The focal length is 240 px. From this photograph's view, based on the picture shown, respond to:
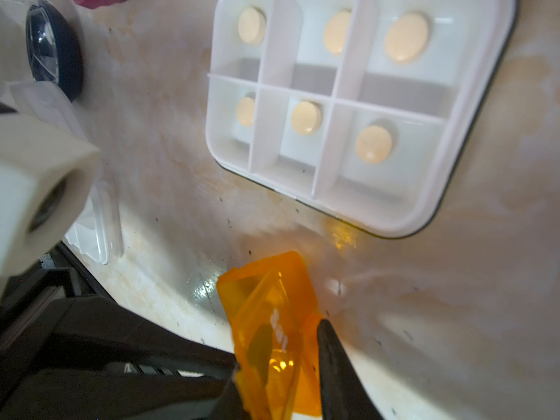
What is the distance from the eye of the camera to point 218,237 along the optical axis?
0.474ft

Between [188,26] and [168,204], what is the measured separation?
101 millimetres

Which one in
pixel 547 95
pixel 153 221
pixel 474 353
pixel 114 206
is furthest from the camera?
pixel 114 206

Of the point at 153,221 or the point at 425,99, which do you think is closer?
the point at 425,99

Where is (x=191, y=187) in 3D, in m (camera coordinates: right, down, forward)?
(-0.054, -0.013, 0.150)

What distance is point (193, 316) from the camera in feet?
0.583

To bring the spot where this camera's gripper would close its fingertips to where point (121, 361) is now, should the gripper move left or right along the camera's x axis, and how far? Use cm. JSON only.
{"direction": "left", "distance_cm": 7.4}

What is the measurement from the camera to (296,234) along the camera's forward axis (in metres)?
0.111

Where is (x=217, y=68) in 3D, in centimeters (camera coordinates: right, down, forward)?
(-2.6, -5.5, 9.9)

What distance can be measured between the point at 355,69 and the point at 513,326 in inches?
3.52

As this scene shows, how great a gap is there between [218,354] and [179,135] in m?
0.116

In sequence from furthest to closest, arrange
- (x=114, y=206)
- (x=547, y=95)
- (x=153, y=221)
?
(x=114, y=206), (x=153, y=221), (x=547, y=95)

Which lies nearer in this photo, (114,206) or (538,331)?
(538,331)

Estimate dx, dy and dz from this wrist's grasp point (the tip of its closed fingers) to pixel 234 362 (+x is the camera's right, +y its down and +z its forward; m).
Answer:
(-0.028, 0.019, 0.020)

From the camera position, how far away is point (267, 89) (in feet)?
0.272

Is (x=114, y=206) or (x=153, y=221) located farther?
(x=114, y=206)

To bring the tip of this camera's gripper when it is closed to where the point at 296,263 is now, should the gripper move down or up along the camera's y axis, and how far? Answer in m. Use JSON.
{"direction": "up", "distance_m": 0.026}

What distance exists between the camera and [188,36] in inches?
5.04

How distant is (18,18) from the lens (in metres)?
0.280

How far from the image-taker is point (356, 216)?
75mm

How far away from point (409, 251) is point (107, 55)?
232mm

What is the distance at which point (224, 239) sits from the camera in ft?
0.464

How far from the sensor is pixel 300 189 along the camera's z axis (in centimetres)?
8.5

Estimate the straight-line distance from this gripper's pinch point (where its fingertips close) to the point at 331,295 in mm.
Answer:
23

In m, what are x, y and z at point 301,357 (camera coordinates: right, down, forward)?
(0.009, 0.054, 0.094)

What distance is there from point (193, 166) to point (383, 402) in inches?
5.83

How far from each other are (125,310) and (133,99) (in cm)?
13.3
